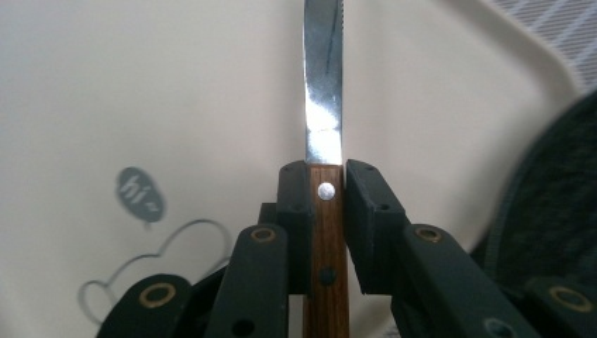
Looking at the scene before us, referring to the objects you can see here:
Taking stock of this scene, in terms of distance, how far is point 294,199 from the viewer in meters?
0.079

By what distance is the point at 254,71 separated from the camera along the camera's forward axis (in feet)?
0.512

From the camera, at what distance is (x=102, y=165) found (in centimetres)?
15.3

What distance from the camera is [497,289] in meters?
0.053

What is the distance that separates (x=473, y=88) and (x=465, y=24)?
0.108ft

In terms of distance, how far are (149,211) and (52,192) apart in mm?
54

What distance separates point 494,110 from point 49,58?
23.4 centimetres

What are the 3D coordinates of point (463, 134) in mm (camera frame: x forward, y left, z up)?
(140, -76, 16)

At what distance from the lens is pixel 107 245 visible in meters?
0.144

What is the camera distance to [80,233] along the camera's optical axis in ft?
0.480

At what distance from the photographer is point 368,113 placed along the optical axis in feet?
0.480

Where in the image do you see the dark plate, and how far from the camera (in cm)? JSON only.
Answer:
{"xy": [556, 204], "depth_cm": 11.5}

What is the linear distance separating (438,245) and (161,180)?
5.01 inches

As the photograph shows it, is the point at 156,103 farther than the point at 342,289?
Yes

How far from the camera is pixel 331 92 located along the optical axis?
95 mm

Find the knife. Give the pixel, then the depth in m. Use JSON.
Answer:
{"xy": [324, 106], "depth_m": 0.095}

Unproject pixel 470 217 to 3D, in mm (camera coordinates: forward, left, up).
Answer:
(133, -76, -21)

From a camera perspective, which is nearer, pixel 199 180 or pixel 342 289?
pixel 342 289
